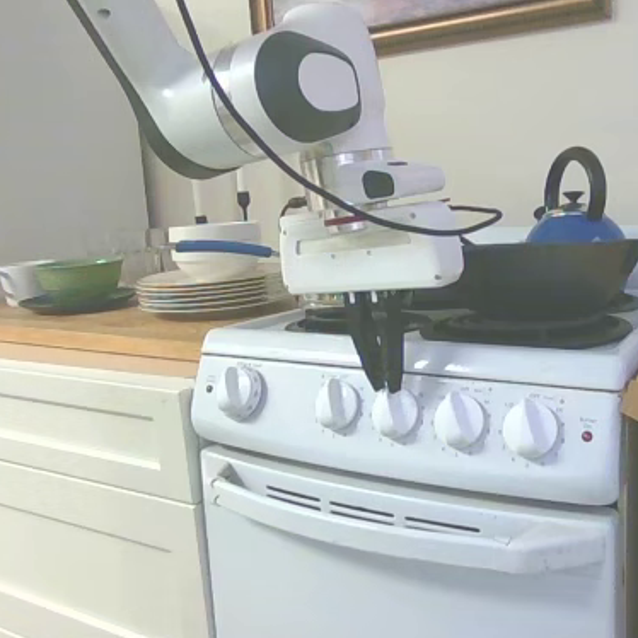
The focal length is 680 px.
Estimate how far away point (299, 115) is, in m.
0.504
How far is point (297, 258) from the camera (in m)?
0.665
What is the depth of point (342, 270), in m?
0.632
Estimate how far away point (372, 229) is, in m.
0.604
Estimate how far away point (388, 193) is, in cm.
56.4
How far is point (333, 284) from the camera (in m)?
0.642
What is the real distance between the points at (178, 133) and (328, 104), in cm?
12.7
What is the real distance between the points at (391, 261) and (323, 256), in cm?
8.3
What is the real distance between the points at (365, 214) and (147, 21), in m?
0.233
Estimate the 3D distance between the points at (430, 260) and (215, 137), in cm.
19.8
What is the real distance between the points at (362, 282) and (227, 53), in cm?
22.5
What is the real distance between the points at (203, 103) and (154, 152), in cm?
7.8
